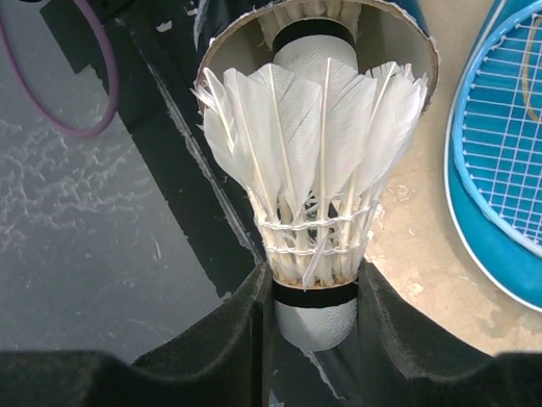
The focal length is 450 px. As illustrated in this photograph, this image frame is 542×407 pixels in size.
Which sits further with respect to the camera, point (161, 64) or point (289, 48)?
point (161, 64)

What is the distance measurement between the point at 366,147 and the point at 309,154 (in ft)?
0.050

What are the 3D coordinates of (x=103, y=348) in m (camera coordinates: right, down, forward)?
(-0.158, 0.138, 0.443)

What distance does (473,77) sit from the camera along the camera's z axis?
29.4cm

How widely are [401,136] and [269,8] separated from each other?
46mm

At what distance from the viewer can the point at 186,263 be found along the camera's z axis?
401 millimetres

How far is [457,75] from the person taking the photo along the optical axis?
313 mm

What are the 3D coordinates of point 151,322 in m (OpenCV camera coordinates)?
(-0.108, 0.108, 0.420)

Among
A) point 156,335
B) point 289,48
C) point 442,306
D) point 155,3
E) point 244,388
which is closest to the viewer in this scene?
point 244,388

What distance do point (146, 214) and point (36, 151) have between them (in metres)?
0.127

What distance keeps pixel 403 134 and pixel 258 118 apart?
0.127 feet

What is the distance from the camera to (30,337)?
1.555ft

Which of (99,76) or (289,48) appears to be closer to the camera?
(289,48)

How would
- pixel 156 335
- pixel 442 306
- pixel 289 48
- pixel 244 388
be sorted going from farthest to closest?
pixel 156 335
pixel 442 306
pixel 289 48
pixel 244 388

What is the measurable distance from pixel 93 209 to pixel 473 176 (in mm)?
328

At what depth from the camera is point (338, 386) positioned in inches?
14.32

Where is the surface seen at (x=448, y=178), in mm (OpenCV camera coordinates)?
(125, -18, 307)

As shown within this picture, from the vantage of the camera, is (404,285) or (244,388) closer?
(244,388)

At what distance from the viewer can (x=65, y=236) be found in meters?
0.445

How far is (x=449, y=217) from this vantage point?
1.067 feet

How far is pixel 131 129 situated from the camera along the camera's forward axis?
1.335 ft

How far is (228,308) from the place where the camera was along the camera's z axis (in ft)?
0.337

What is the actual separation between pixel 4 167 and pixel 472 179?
424 mm
